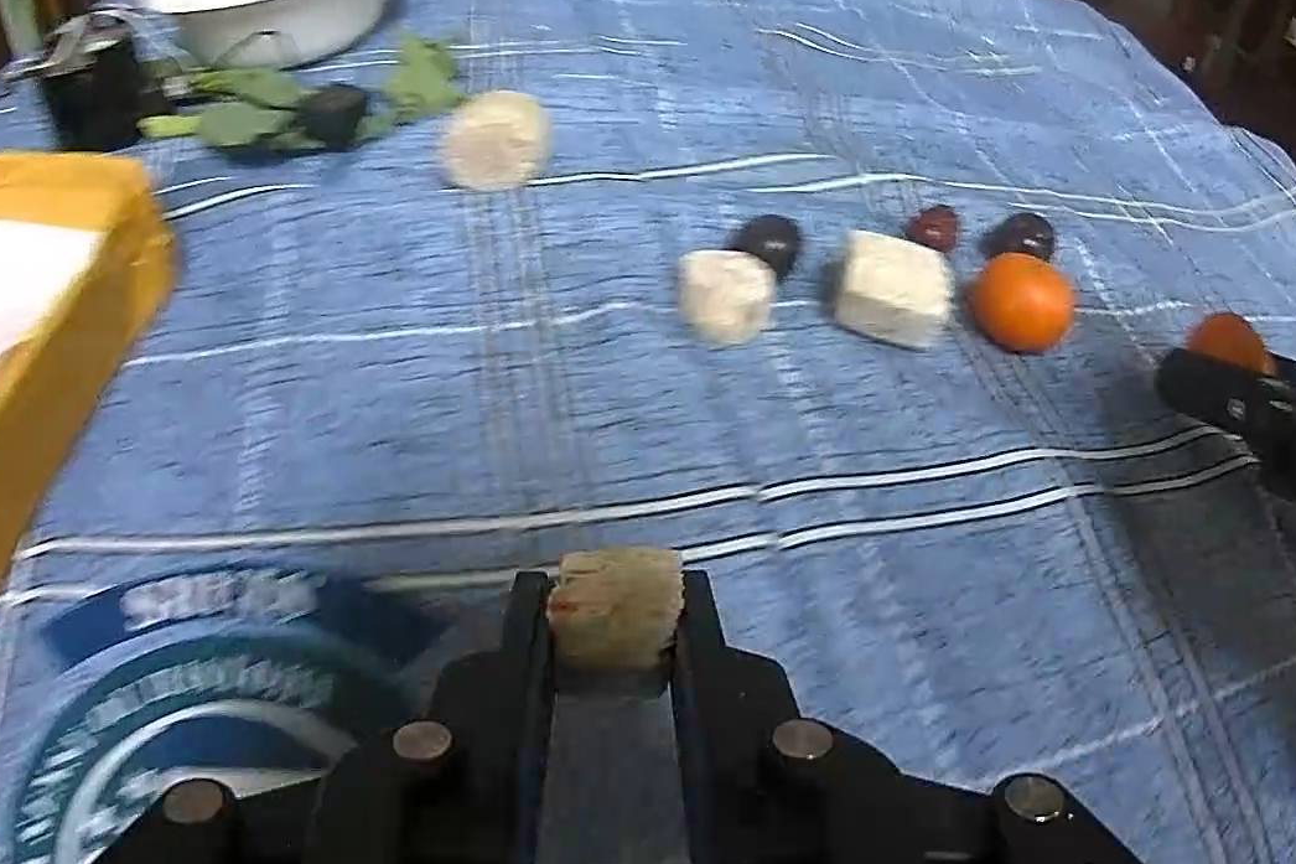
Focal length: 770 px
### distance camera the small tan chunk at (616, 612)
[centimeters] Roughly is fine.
About 10 cm from the camera.

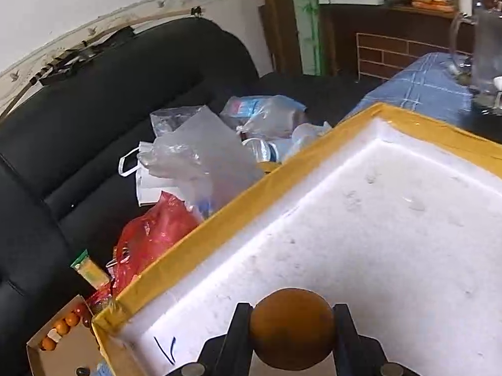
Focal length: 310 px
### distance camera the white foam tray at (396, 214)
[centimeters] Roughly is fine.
About 24 cm from the camera.

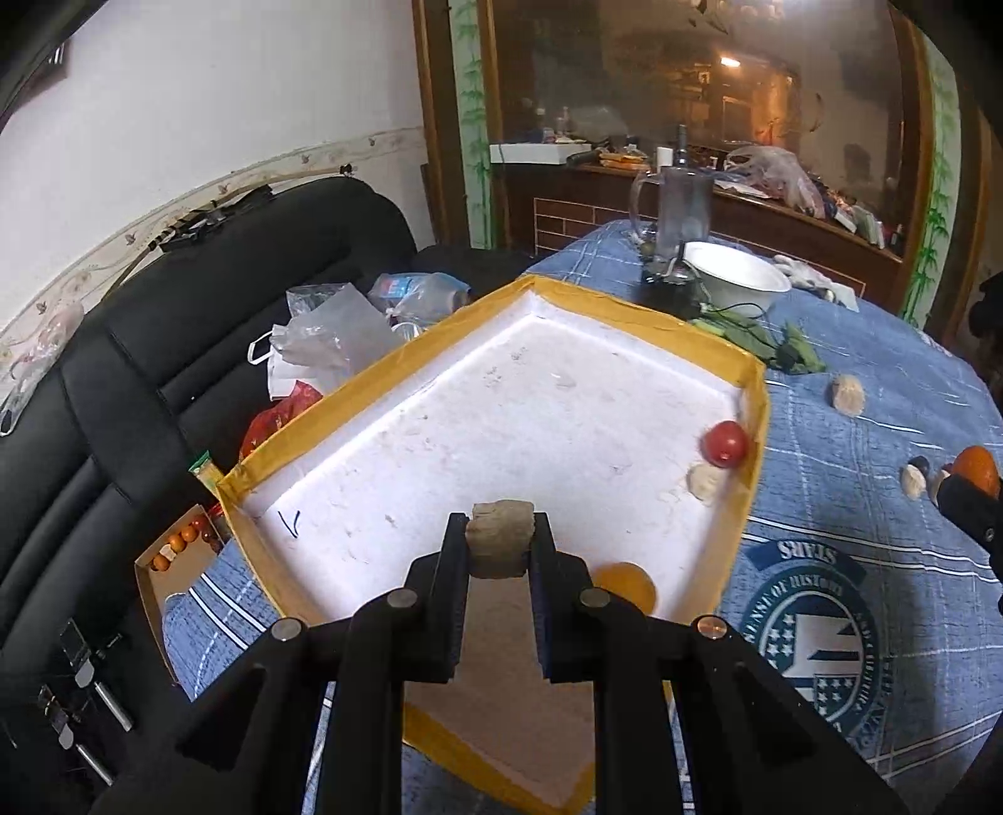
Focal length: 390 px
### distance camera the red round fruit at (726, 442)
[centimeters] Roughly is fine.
About 22 cm from the camera.

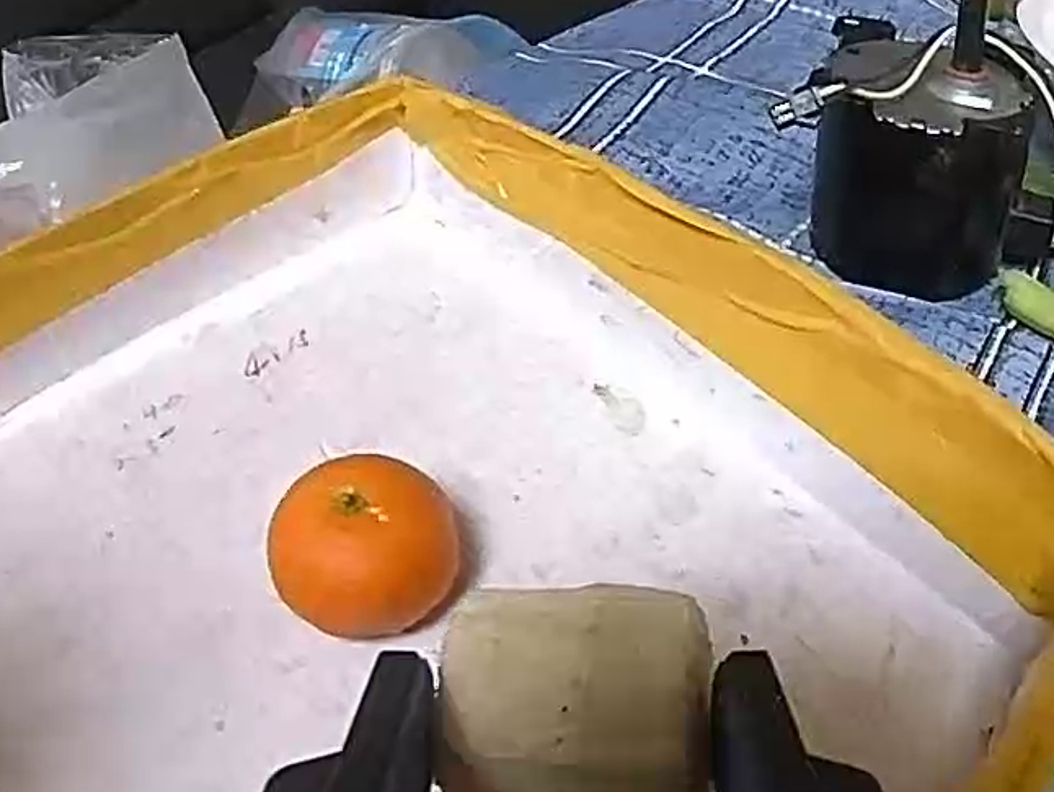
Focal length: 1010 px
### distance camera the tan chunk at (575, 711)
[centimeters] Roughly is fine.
About 11 cm from the camera.

